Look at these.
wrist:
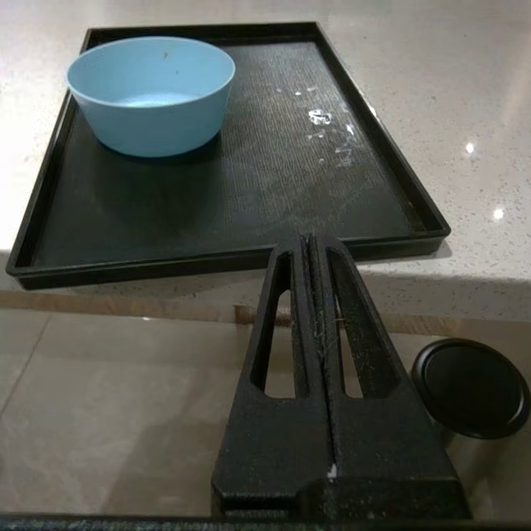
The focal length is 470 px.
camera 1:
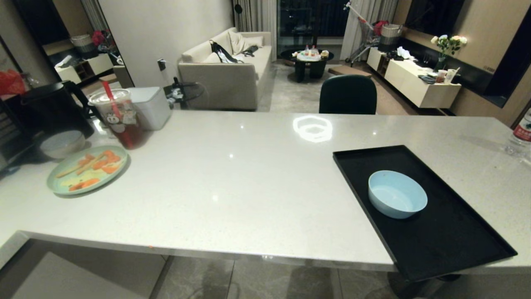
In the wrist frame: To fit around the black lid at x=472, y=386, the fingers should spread 0.21 metres.
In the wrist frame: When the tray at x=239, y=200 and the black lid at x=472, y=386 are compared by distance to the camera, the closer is the tray.
